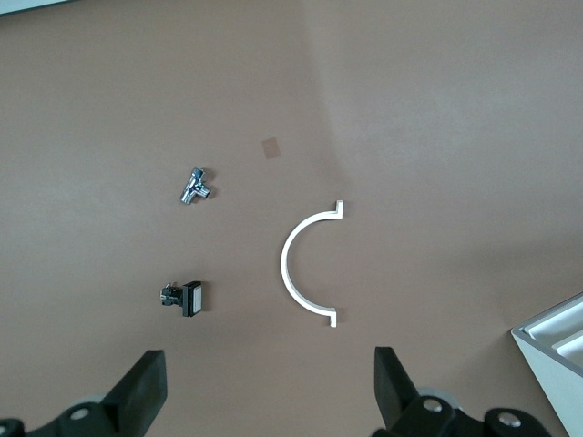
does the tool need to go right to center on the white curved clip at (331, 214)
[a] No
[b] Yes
b
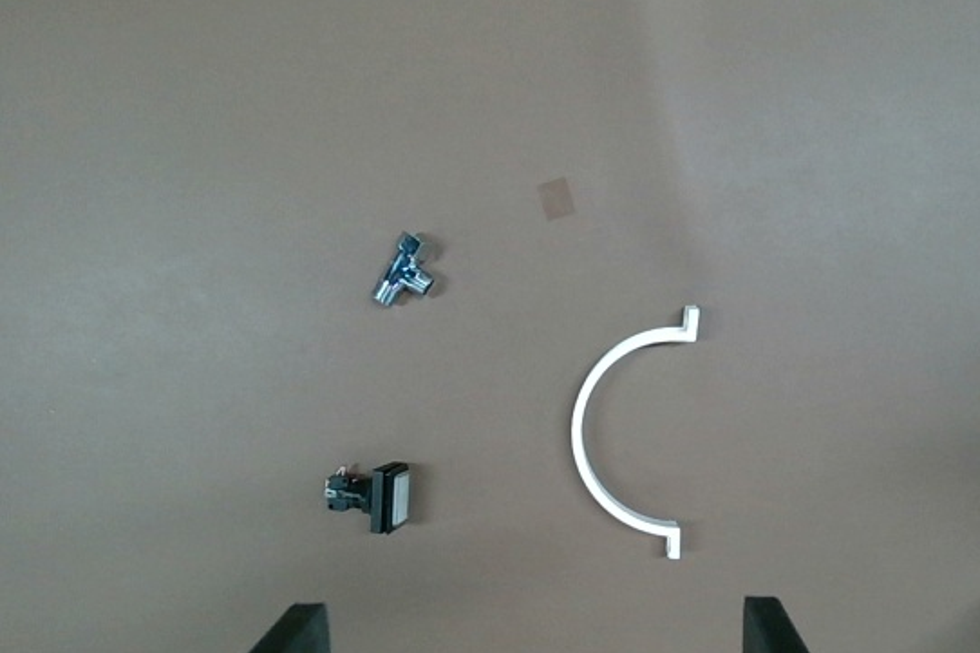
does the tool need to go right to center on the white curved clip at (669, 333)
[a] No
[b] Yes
b
